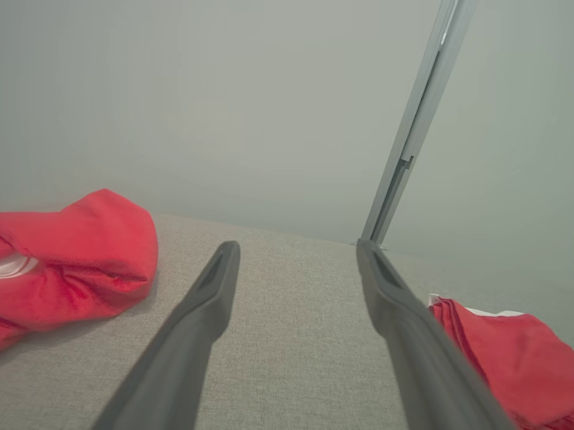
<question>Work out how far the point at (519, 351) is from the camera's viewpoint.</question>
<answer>About 238 mm.</answer>
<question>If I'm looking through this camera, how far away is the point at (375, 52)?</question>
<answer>About 629 mm.</answer>
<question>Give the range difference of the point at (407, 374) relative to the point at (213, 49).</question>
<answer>About -554 mm.</answer>
